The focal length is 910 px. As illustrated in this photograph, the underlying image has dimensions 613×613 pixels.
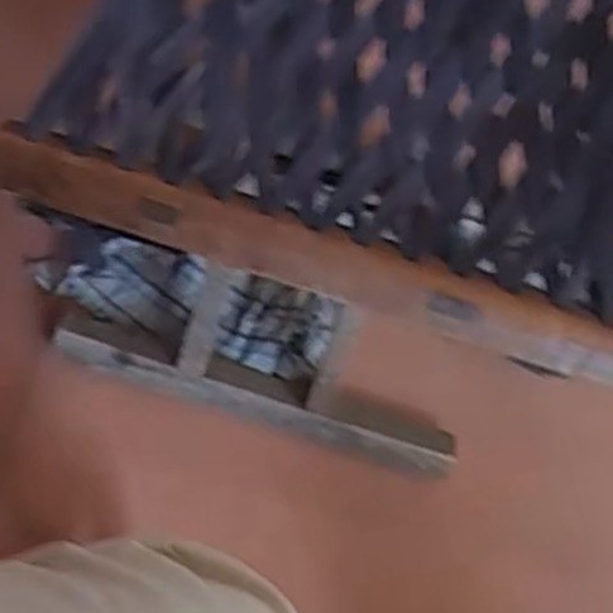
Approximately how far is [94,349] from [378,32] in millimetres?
329

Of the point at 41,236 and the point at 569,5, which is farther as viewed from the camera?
the point at 41,236

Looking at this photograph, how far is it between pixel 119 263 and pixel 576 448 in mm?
380

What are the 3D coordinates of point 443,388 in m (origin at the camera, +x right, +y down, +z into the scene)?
(0.103, 0.064, 0.715)

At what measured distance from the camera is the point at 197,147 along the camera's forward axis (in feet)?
1.46

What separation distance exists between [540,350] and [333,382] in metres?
0.26

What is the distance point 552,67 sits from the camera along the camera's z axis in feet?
1.65

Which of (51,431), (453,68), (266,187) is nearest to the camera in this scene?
(266,187)

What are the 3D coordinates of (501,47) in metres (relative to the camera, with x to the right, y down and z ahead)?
(0.099, -0.134, 0.499)

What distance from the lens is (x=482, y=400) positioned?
0.71 metres

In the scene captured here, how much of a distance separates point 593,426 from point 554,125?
0.971ft

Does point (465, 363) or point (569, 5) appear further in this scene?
point (465, 363)

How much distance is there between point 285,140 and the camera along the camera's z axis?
45.9cm

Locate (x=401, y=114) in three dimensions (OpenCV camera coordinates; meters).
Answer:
(0.047, -0.097, 0.479)

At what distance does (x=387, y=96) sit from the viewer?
48.1 cm

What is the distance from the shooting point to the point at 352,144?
0.47 metres

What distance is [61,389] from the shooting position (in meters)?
0.70

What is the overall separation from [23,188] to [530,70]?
269mm

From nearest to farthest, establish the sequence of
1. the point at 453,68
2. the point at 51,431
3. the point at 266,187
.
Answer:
1. the point at 266,187
2. the point at 453,68
3. the point at 51,431

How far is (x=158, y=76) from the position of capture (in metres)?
0.45

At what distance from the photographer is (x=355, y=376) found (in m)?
0.71

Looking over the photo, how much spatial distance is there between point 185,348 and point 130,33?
0.28 meters
